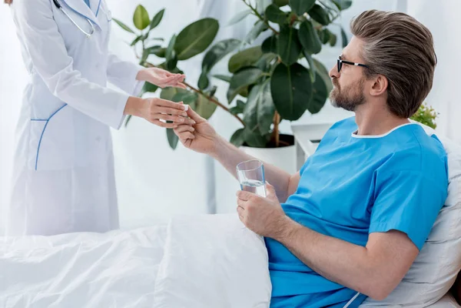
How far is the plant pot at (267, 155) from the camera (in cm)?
286.5
